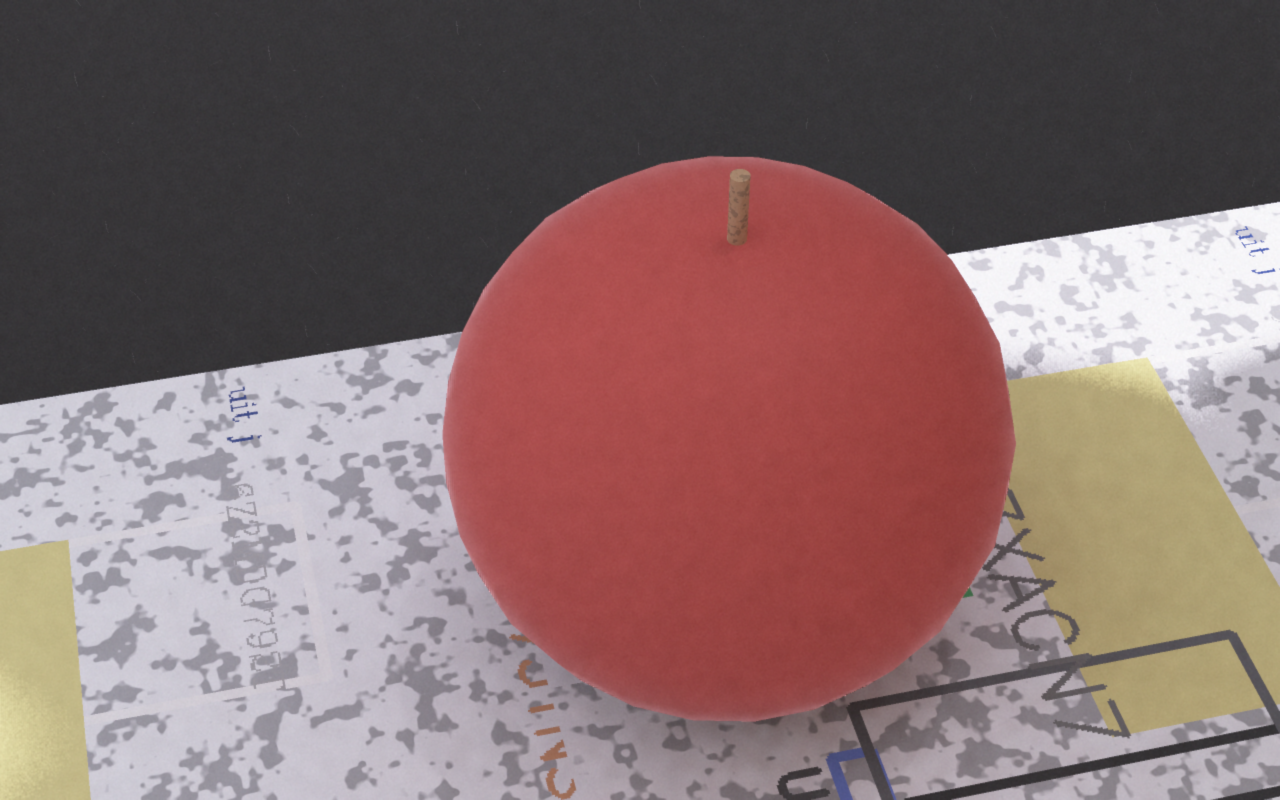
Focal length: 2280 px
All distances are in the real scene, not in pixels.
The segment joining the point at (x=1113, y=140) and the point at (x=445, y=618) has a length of 581 mm.
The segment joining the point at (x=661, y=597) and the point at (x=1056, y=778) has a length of 71 mm.
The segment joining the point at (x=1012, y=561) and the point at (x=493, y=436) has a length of 94 mm.
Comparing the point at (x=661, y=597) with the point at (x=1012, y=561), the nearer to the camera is the point at (x=661, y=597).
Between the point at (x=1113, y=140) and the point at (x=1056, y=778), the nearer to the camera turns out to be the point at (x=1056, y=778).
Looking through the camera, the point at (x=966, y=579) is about 294 mm away.
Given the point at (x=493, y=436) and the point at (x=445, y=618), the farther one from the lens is the point at (x=445, y=618).
